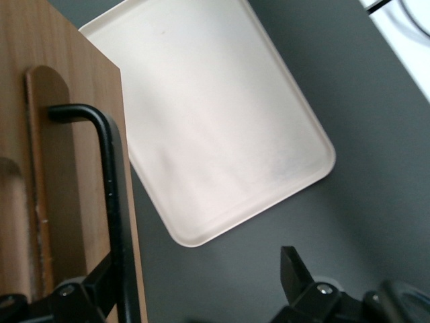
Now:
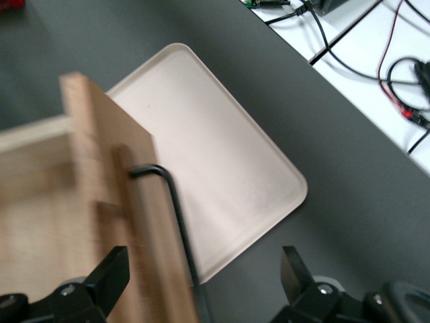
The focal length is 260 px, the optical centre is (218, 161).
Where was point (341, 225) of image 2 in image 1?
[363, 207]
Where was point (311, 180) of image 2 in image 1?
[341, 151]
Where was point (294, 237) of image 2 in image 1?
[309, 212]
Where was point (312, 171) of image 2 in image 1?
[343, 142]
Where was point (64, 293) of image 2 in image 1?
on the gripper
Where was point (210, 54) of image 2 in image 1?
out of view
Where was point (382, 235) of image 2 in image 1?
[406, 225]
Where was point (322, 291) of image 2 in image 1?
on the gripper
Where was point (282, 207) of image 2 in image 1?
[302, 177]
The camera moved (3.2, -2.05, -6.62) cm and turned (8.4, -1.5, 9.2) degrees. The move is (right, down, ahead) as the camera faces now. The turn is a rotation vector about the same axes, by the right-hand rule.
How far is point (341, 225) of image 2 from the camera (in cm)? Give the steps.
Same point in image 1: (363, 207)
Lens distortion: small
Corrected for the turn = (363, 207) rotated by (-8.4, 1.5, -9.2) degrees = (386, 223)
Parallax in x = 386 - 341 = 45 px
Pixels from centre = 386 - 218 = 168 px
Depth = (focal length × move right - pixels from centre × move ahead) / parallax = (260 × 3.2 - 168 × (-6.62)) / 45 = (832 - (-1112.16)) / 45 = 1944.16 / 45 = 43.2 cm
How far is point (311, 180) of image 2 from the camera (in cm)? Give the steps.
Same point in image 1: (341, 151)
Lens distortion: small
Corrected for the turn = (341, 151) rotated by (-8.4, 1.5, -9.2) degrees = (349, 169)
Parallax in x = 349 - 311 = 38 px
Pixels from centre = 349 - 218 = 131 px
Depth = (focal length × move right - pixels from centre × move ahead) / parallax = (260 × 3.2 - 131 × (-6.62)) / 38 = (832 - (-867.22)) / 38 = 1699.22 / 38 = 44.7 cm
